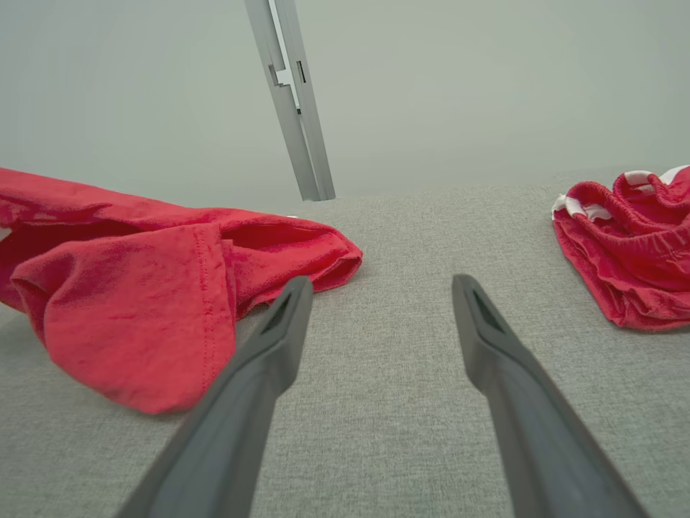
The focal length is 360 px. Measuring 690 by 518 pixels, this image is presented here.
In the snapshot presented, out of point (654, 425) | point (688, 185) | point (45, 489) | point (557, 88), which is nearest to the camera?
point (654, 425)

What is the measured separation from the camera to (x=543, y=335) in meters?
0.207

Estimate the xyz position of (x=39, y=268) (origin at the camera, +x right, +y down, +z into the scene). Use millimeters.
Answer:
(-171, 5, 205)

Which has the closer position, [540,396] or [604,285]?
[540,396]

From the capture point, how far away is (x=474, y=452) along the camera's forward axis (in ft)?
0.538

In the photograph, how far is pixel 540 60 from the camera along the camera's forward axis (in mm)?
576

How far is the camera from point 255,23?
23.90 inches

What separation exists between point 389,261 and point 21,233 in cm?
26.5

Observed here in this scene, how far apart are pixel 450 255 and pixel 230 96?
57.9cm

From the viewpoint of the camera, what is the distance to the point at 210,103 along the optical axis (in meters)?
0.689

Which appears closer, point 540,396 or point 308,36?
point 540,396

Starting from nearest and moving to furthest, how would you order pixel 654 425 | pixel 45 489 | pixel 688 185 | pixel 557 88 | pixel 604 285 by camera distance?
pixel 654 425 → pixel 45 489 → pixel 604 285 → pixel 688 185 → pixel 557 88

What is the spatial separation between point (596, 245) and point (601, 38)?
1.740 feet

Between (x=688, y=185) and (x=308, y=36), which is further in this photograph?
(x=308, y=36)

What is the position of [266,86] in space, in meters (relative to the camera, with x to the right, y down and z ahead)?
(-0.145, -0.318, 0.663)

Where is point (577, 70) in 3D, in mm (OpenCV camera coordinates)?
(401, -326, 576)

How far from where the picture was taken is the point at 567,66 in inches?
22.66

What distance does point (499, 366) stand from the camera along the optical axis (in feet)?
0.244

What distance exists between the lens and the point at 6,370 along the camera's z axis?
274 millimetres

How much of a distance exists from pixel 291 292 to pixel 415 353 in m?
0.134

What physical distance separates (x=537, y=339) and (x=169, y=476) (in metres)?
0.207

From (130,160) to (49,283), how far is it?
0.664 metres

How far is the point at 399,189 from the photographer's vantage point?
0.736 meters
